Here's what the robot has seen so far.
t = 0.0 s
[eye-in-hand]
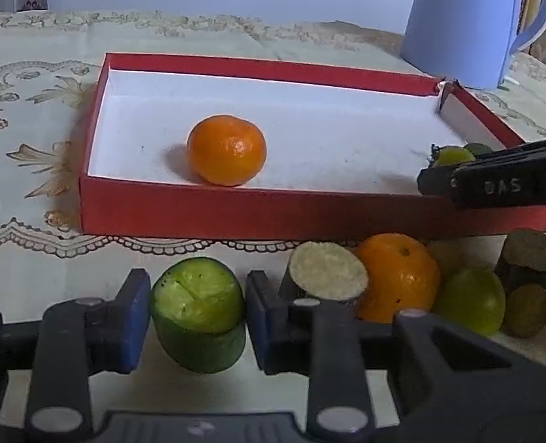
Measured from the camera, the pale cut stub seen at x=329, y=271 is 19.5 centimetres away.
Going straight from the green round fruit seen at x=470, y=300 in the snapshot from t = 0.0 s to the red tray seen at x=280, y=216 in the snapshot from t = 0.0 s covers 10.2 centimetres.
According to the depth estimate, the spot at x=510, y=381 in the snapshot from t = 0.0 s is 7.1 centimetres from the camera.
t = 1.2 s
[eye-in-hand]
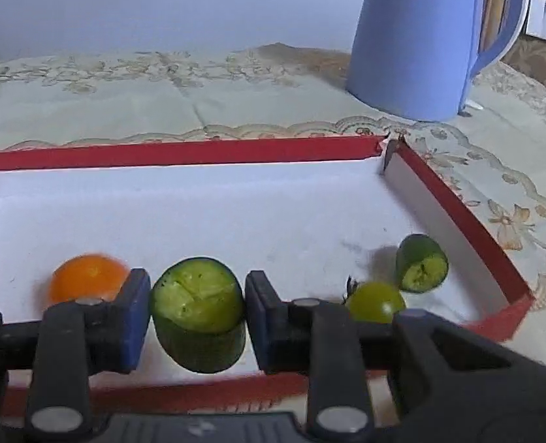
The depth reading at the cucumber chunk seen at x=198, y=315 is 14.1 centimetres.
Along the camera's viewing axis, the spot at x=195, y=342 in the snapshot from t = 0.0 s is 14.5 centimetres out.
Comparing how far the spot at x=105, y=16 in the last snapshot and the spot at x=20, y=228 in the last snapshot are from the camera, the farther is the spot at x=105, y=16 in the last snapshot.
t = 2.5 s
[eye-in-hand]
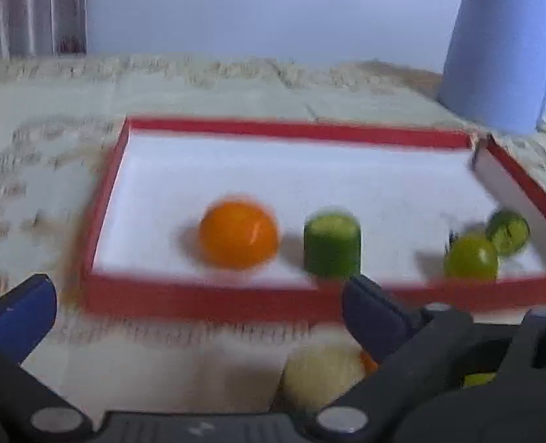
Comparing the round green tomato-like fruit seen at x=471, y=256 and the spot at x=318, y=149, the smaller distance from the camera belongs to the round green tomato-like fruit seen at x=471, y=256.
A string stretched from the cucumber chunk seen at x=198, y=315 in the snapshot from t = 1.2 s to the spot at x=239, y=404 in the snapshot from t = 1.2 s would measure 8.9 centimetres.
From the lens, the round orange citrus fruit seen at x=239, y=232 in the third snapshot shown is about 25.9 centimetres away.
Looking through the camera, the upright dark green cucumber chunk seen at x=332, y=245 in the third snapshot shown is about 26.5 centimetres away.
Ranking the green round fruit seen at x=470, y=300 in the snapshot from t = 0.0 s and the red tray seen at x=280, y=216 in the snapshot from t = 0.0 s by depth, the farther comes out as the red tray.
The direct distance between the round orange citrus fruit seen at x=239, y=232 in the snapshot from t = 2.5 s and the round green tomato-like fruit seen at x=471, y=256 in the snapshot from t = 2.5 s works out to 13.9 centimetres.
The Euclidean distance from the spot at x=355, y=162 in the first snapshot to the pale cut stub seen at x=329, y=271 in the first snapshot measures 16.5 centimetres.
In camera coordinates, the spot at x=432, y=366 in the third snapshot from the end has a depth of 7.9 centimetres.
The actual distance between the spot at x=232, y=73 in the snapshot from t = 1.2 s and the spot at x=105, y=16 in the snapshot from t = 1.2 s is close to 68.6 centimetres.
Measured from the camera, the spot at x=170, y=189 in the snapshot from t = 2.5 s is 34.5 centimetres away.
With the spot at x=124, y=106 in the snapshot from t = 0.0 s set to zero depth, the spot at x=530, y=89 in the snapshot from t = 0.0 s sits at 30.3 centimetres.
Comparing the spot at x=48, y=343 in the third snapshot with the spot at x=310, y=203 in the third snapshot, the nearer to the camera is the spot at x=48, y=343 in the third snapshot.
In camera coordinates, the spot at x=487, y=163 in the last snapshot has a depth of 41.2 centimetres.
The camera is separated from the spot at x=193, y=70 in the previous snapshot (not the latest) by 56.8 centimetres.
